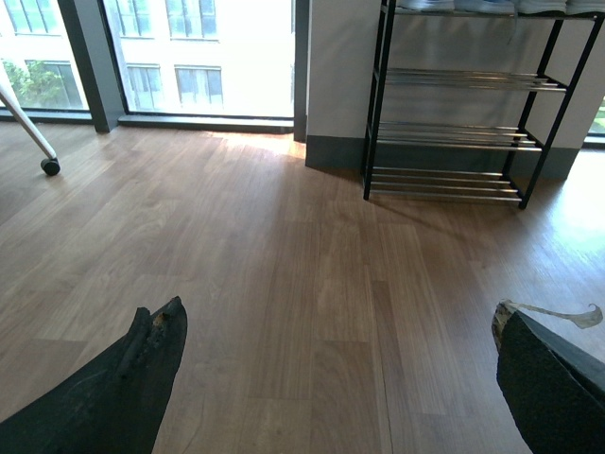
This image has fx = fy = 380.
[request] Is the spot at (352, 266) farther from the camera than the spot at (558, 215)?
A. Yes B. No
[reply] B
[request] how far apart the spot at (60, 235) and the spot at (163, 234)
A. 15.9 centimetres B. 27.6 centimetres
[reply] B
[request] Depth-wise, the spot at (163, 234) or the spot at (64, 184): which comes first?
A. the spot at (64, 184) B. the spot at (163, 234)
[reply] B
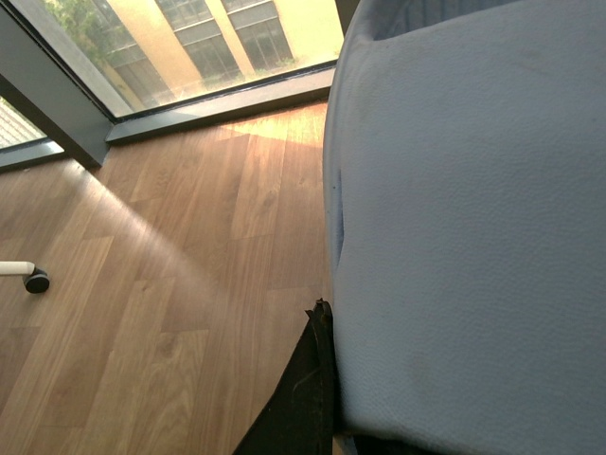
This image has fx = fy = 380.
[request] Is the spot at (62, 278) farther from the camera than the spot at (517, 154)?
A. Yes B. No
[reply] A
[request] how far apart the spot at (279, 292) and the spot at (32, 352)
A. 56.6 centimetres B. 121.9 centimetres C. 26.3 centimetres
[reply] A
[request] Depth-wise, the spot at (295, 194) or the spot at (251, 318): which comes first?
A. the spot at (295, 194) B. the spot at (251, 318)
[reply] B
